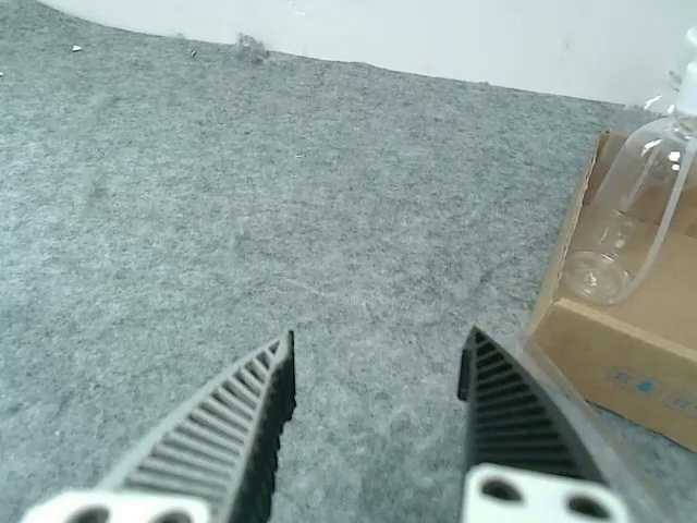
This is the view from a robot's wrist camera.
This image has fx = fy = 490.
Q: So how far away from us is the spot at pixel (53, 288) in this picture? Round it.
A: Roughly 28 centimetres from the viewpoint.
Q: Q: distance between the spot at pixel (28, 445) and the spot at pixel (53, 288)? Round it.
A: Around 9 centimetres, point to point.
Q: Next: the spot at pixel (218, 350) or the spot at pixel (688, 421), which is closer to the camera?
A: The spot at pixel (688, 421) is nearer.
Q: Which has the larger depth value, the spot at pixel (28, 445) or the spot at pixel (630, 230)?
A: The more distant is the spot at pixel (630, 230).
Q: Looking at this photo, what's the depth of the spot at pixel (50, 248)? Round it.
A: About 30 centimetres.
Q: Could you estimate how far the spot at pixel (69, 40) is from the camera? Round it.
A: I'd estimate 46 centimetres.
